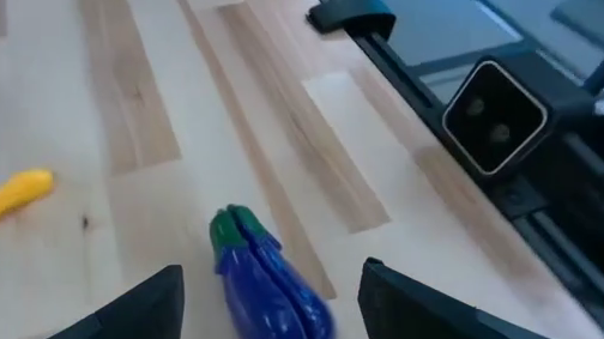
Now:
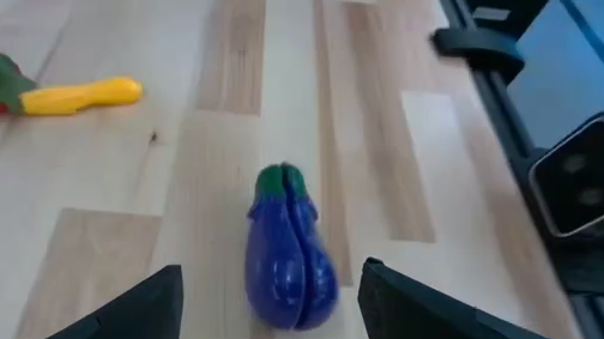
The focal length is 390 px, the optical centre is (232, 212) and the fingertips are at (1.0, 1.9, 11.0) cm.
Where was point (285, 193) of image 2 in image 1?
[245, 239]
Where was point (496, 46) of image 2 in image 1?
[366, 9]
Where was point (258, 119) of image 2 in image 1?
[182, 161]
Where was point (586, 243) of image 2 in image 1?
[511, 172]
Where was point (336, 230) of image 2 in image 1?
[300, 243]
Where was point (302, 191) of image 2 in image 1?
[260, 230]
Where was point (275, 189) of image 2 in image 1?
[233, 239]
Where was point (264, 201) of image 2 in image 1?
[226, 253]
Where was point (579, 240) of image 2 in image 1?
[503, 171]
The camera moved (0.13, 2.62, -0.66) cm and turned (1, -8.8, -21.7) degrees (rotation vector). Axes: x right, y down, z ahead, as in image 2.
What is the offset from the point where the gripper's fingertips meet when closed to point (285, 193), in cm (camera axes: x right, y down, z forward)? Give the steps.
Match in image 1: (245, 239)
Lens distortion: small
Without the rotation = (245, 239) rotated by (-1, 8.8, 21.7) degrees = (292, 260)
Parallax in y = 260 − 193 = 67 px
Pixels from centre = 260 − 212 = 48 px
Depth = (focal length × move down − pixels from centre × move ahead) ÷ parallax = (390 × 2.62 − 48 × (-0.66)) ÷ 67 = (1021.8 − (-31.68)) ÷ 67 = 1053.48 ÷ 67 = 15.7 cm
Right of the camera = (x − centre x) × depth ÷ focal length = (285 − 232) × 15.7 ÷ 390 = 2.1 cm
Down from the camera = (y − centre y) × depth ÷ focal length = (193 − 212) × 15.7 ÷ 390 = -0.8 cm
Offset = (right, down, depth) − fingertips = (2.1, -0.8, 15.7) − (1.0, 1.9, 11.0) = (1.1, -2.7, 4.7) cm
Between the fingers? no
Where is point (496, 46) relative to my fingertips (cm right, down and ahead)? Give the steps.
Match in image 1: (366, 9)
Lens distortion: small
Without the rotation = (366, 9) rotated by (-1, 8.8, 21.7) degrees = (506, 81)
Parallax in y = 81 − 46 = 35 px
Pixels from centre = 81 − 212 = -131 px
Depth = (focal length × move down − pixels from centre × move ahead) ÷ parallax = (390 × 2.62 − (-131) × (-0.66)) ÷ 35 = (1021.8 − 86.46) ÷ 35 = 935.34 ÷ 35 = 26.7 cm
Right of the camera ≈ 18.3 cm
Down from the camera ≈ -11.6 cm
Offset = (right, down, depth) − fingertips = (18.3, -11.6, 26.7) − (1.0, 1.9, 11.0) = (17.3, -13.5, 15.7) cm
Between the fingers? no
